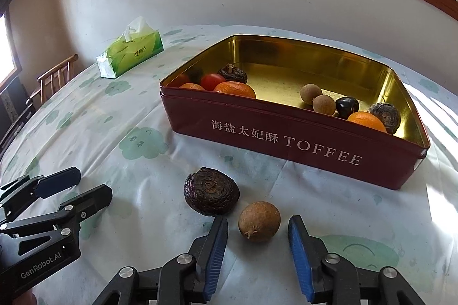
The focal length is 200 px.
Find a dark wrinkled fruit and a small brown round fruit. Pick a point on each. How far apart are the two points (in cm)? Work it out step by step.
Dark wrinkled fruit: pixel (212, 193), depth ≈ 12.1 cm
Small brown round fruit: pixel (259, 219), depth ≈ 10.9 cm
Gap in the image plane ≈ 3.2 cm
Depth gap = 12.1 - 10.9 = 1.2 cm
Total distance = √(gap in the image plane² + depth gap²) = √(3.2² + 1.2²) = 3.4 cm
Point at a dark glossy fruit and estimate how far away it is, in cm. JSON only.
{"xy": [347, 105], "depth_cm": 18.5}
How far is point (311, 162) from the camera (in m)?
0.155
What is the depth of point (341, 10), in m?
0.405
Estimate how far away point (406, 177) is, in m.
0.131
